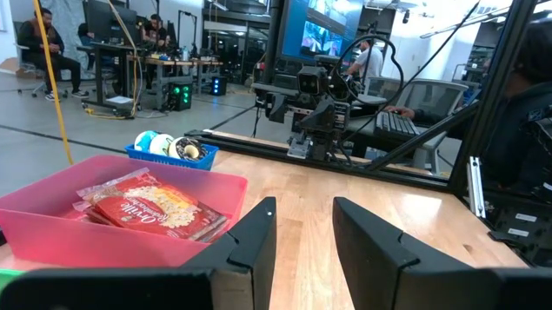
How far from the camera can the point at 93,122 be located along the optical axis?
11.771ft

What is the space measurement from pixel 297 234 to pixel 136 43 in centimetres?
433.0

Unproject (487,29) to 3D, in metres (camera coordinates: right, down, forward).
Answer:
(2.801, -1.671, 3.698)

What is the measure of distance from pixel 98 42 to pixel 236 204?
4297 mm

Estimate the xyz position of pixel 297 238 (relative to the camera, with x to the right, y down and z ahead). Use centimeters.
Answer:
(3.4, 12.9, 43.3)

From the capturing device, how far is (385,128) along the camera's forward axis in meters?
0.928

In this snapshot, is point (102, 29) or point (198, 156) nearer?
point (198, 156)

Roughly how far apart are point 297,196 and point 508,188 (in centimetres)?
61.7

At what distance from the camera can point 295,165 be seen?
0.749 m

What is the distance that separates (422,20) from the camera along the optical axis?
12.921 ft

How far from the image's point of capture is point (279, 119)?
22.28 inches

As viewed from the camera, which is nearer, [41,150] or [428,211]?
[428,211]

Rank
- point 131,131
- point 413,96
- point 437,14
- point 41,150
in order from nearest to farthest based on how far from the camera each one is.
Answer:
point 413,96, point 41,150, point 131,131, point 437,14

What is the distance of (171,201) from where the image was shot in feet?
1.307

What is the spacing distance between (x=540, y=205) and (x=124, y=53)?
463.5 cm

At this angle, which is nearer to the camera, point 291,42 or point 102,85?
point 291,42

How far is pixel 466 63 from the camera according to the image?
12.244ft

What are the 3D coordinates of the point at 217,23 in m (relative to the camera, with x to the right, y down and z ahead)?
(-1.013, -2.300, 4.921)

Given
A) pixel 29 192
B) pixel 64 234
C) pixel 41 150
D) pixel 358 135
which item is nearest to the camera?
pixel 64 234

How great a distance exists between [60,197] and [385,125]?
2.963 ft

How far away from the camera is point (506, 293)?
0.117ft

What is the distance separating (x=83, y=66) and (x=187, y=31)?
173.7cm

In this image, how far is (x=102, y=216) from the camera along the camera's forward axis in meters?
0.355
